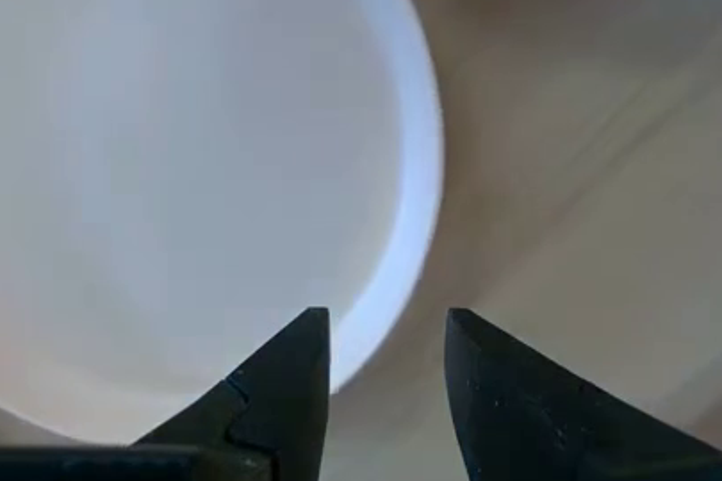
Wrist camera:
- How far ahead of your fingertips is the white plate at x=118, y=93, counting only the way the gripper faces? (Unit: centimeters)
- 8.6 centimeters
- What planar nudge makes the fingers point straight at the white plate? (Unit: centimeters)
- left: 8.0 centimeters, up: 3.6 centimeters
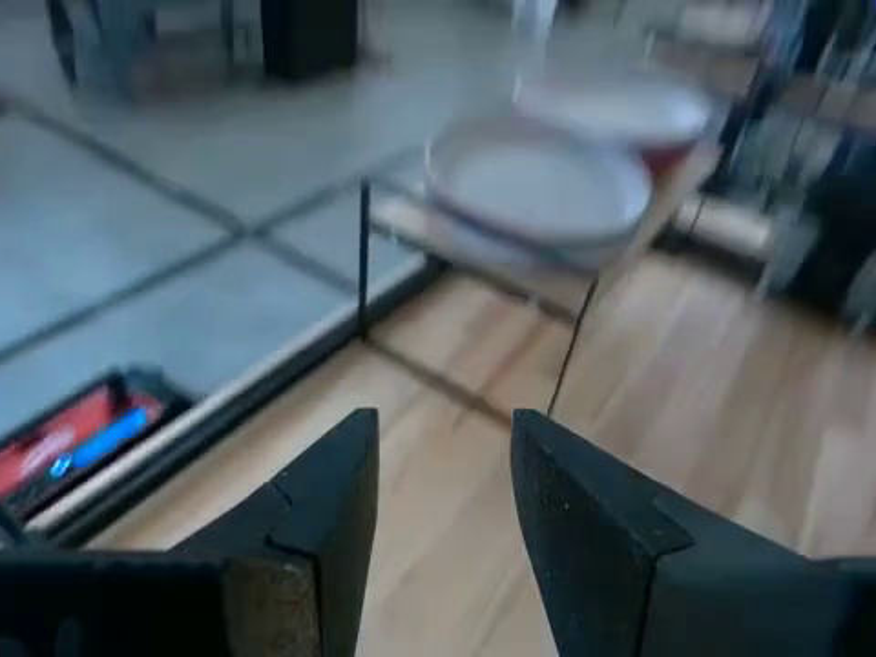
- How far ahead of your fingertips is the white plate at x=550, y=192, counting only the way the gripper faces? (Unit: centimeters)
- 41.4 centimeters
